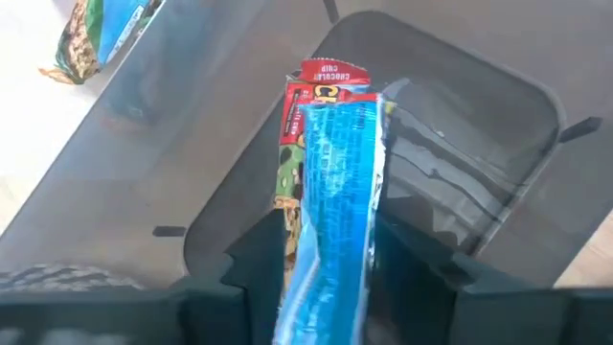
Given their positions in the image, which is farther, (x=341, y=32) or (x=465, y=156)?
(x=341, y=32)

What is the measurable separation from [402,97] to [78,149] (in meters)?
0.212

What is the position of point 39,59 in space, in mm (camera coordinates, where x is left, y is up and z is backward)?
(204, 88, -236)

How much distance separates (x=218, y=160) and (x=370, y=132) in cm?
9.5

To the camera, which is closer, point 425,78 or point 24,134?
point 425,78

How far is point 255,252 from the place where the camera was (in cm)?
7.1

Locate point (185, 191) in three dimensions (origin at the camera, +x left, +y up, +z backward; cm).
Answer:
(6.8, -0.9, -17.6)

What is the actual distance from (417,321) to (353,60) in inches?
4.90

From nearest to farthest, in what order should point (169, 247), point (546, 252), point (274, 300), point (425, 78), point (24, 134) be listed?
1. point (274, 300)
2. point (546, 252)
3. point (425, 78)
4. point (169, 247)
5. point (24, 134)

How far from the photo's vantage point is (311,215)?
0.346 feet

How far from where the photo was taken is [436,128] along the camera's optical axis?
0.144 meters

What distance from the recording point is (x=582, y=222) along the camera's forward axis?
123 millimetres

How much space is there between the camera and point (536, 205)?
12.9cm

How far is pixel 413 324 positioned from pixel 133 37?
0.745 ft

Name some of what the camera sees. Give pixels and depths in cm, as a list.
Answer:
- blue bar (330, 182): 10.5 cm

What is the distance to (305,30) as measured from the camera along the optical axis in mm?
166

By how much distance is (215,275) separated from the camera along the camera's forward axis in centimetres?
6.1

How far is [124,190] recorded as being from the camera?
0.194 meters
